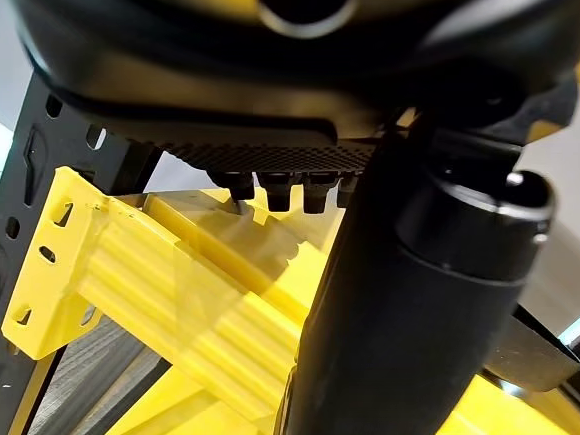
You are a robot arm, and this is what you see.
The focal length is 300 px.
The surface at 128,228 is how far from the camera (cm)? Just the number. 12.8
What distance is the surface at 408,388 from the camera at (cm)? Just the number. 6.2
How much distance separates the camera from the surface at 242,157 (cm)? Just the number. 8.7
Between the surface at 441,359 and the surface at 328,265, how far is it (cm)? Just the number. 3.0
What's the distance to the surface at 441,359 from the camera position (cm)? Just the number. 5.8
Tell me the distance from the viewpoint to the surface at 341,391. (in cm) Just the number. 6.8
